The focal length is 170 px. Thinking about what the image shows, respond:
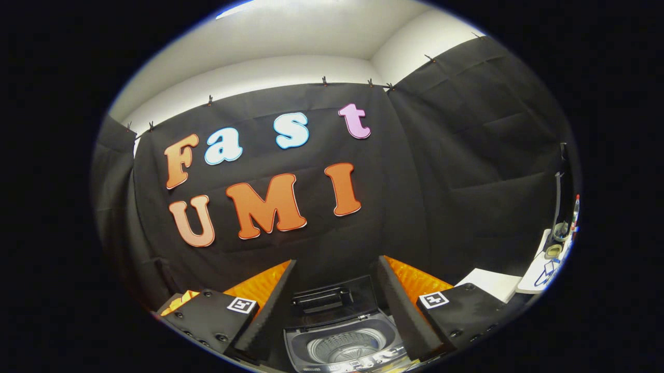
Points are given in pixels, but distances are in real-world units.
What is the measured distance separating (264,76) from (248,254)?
4.672 ft

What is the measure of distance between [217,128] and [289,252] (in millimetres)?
951

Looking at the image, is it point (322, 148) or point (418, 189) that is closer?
point (322, 148)

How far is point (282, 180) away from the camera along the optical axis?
0.852 meters

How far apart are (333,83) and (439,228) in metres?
1.442

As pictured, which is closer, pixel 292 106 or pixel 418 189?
pixel 292 106

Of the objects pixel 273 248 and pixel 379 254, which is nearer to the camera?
pixel 273 248

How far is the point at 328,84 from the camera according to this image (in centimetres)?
100.3

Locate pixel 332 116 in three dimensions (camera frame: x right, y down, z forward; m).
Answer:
(-0.028, -0.536, 0.977)

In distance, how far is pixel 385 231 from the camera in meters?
1.009

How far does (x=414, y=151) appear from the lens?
1.093m

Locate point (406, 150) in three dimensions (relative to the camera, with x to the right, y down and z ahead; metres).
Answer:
(0.517, -0.331, 1.125)

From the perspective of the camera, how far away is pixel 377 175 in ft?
3.367

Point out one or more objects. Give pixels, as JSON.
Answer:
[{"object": "washing machine", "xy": [345, 347]}]

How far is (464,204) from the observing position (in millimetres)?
817

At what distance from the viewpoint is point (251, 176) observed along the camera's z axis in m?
0.806

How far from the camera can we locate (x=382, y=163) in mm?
1048

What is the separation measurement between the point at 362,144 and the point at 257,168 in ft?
2.159
